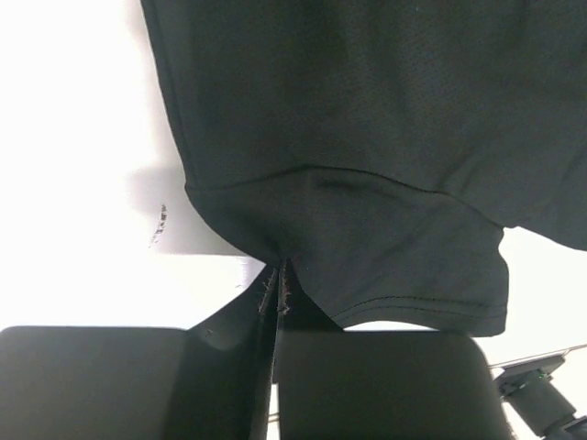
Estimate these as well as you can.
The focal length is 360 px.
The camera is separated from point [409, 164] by 142 mm.
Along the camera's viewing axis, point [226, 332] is 75 mm out.
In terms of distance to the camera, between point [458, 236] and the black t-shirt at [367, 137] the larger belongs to point [458, 236].
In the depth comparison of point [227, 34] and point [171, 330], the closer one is point [171, 330].
